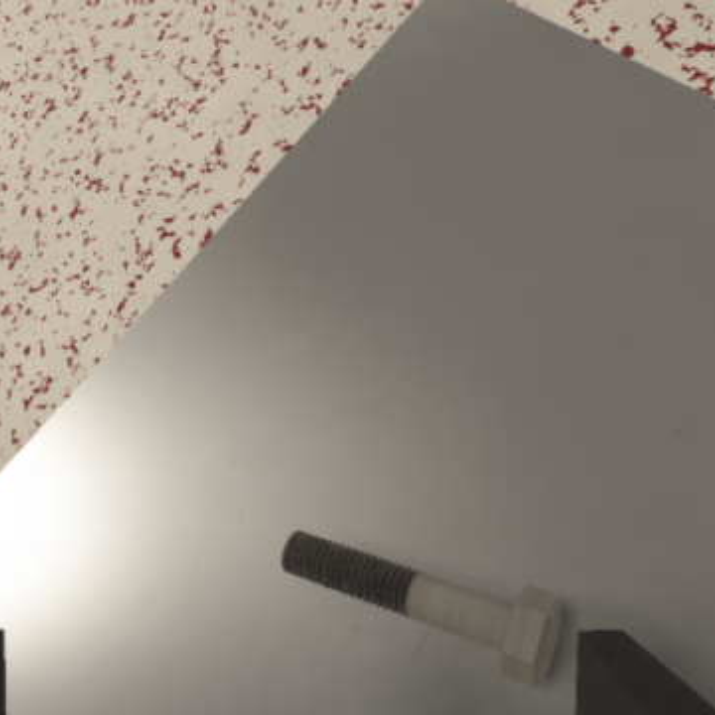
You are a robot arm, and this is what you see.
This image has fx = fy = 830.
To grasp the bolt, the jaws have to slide right.
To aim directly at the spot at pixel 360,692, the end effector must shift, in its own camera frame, down.
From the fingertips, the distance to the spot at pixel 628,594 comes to 10.7 centimeters.
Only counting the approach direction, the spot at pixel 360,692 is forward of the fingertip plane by 8.7 centimeters.
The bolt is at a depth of 19.7 centimeters.
